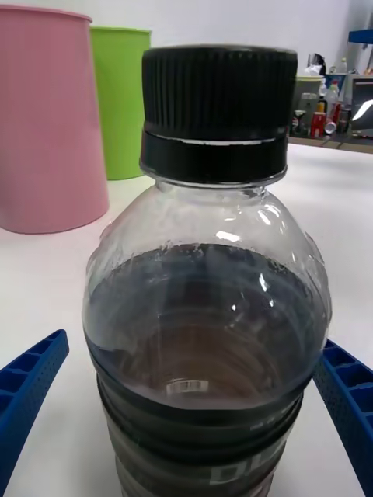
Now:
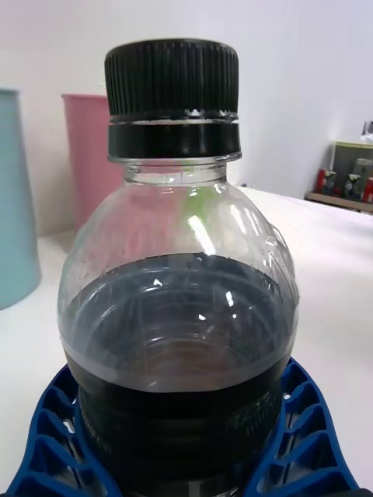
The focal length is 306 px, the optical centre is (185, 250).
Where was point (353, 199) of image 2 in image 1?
[302, 136]
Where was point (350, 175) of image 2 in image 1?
[296, 112]
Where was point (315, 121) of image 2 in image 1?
hidden
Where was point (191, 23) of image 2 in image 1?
out of view
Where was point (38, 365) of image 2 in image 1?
out of view
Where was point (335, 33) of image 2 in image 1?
out of view
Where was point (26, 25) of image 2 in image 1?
out of view
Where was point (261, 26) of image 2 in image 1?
out of view
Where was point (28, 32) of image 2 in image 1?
out of view
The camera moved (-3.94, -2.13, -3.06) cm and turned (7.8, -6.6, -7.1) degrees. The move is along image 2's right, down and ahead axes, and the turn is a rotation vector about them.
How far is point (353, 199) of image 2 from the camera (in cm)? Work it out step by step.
Match in image 1: (302, 136)
Lens distortion: small
With the camera's turn undone = (302, 136) rotated by (-7.8, 6.6, 7.1) degrees = (350, 194)
Parallax in y = 194 - 199 = -5 px, too small to triangulate
Depth by eye ~ 145.7 cm
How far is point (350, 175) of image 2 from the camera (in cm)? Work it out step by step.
Match in image 1: (296, 112)
Lens distortion: small
With the camera's turn undone = (296, 112) rotated by (-7.8, 6.6, 7.1) degrees = (345, 170)
Parallax in x = 345 - 350 = -5 px, too small to triangulate
Depth by eye ~ 146.2 cm
